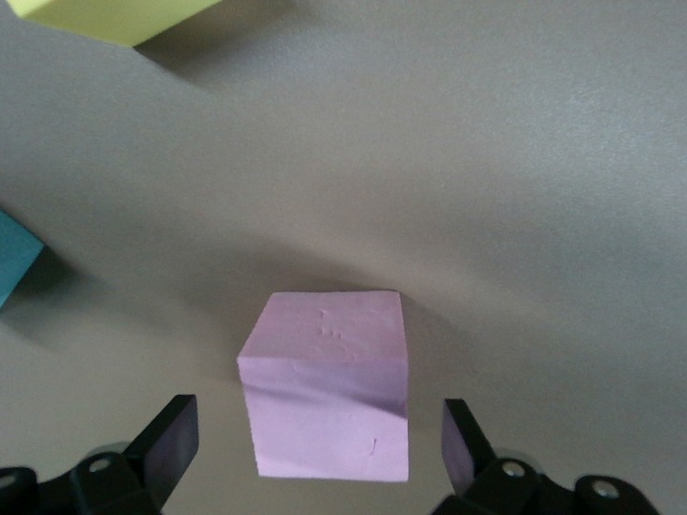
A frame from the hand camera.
### Should a hand pushing the yellow block near (122, 21) toward the gripper rest on its right side, camera's view?
no

### If I exchange the positions of the pink block near (323, 358) and the light blue block near (19, 247), which way does the light blue block near (19, 247) travel in this photo, right or left?
right

### Which half of a mirrored copy of this photo contains the light blue block near (19, 247), left or right?
right

### For someone facing the camera, would it be right to tell them the yellow block near (122, 21) is on their left compared to the pink block near (323, 358)?
no

